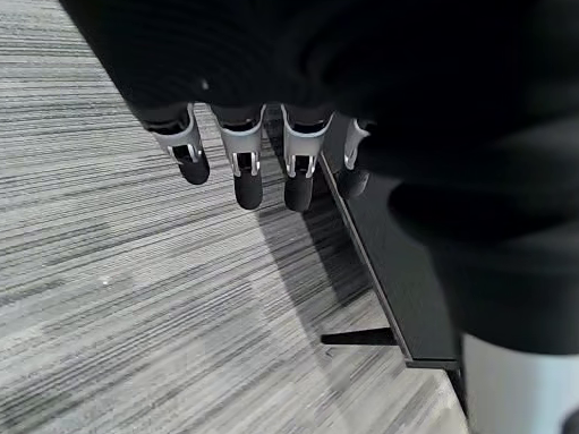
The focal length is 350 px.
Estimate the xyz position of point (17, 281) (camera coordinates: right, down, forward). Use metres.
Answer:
(-0.403, 0.096, 0.517)

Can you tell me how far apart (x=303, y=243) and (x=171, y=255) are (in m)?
0.33

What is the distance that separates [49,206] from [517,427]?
0.67 meters

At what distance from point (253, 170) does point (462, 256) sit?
0.11m

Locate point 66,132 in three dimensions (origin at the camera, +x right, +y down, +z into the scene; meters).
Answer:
(-0.385, -0.145, 0.625)

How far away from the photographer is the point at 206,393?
628 mm

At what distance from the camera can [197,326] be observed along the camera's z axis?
0.65 metres

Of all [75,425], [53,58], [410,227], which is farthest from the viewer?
[53,58]

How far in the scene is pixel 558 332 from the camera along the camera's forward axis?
60 millimetres

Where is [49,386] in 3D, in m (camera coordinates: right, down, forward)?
(-0.352, 0.249, 0.498)

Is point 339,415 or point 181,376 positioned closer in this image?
point 181,376

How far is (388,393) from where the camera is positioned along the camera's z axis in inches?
34.94

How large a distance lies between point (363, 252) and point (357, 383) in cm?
39.7

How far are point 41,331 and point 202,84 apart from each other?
1.948 feet

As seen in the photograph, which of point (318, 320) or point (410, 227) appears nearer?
point (410, 227)

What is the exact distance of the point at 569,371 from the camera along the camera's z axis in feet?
0.21

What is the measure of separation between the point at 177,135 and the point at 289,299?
2.288 feet

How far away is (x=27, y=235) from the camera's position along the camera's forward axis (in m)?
0.54

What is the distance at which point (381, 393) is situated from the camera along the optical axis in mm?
874

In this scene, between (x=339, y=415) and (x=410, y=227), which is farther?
(x=339, y=415)

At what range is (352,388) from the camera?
2.716 feet

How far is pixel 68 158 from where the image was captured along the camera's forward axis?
61.5 cm

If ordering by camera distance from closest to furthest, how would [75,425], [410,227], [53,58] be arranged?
[410,227] < [75,425] < [53,58]
